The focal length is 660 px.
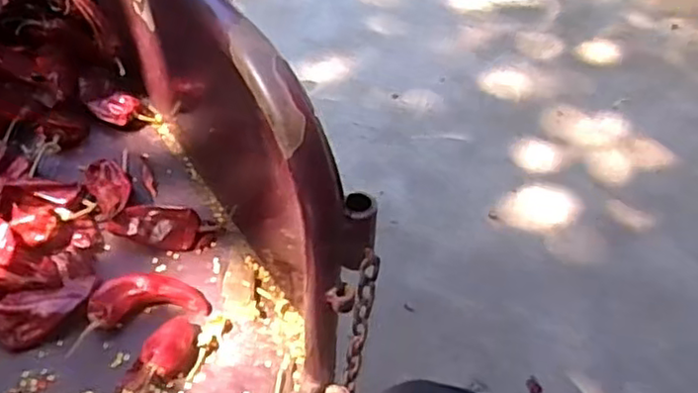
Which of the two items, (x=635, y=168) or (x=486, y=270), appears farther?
(x=635, y=168)

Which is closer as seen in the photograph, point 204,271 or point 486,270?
point 204,271

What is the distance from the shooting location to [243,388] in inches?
16.82

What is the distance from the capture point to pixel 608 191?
1111mm

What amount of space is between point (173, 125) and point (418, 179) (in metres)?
0.598

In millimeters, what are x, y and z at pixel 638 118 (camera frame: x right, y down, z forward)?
(541, -146, 1247)

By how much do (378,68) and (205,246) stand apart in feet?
2.801

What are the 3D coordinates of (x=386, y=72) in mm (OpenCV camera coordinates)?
(71, -238, 1276)

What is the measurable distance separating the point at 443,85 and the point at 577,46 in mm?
315

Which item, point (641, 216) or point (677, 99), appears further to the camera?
point (677, 99)

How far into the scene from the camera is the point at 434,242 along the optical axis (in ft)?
3.492

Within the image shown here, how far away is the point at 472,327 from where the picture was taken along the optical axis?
95.2 cm

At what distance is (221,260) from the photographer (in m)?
0.489

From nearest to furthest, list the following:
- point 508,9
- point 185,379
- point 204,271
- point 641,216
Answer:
1. point 185,379
2. point 204,271
3. point 641,216
4. point 508,9

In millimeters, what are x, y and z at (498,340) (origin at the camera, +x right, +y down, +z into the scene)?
(211, 202, 938)

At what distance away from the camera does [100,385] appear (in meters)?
0.428

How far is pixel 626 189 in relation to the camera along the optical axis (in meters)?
1.115

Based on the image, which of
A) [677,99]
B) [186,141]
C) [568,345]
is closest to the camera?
[186,141]

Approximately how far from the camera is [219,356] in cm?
44.1

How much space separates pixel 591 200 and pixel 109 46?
2.666ft

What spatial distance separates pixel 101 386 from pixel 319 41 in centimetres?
101.4

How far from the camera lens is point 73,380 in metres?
0.430

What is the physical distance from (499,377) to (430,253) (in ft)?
0.766
